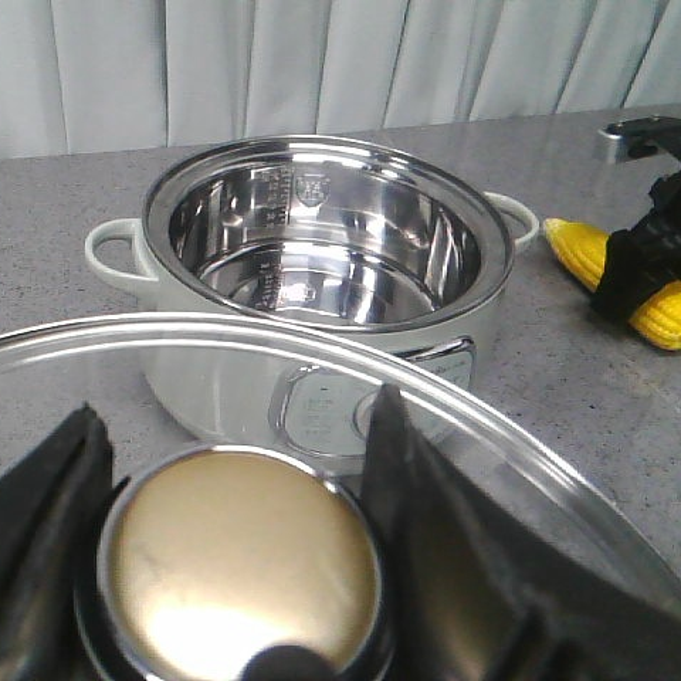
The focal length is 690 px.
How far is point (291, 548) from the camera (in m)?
0.095
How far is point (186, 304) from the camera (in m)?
0.389
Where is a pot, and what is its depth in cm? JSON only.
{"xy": [344, 237], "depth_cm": 54.2}
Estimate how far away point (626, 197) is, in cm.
78.4
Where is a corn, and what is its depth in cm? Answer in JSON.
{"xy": [668, 319], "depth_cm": 54.9}
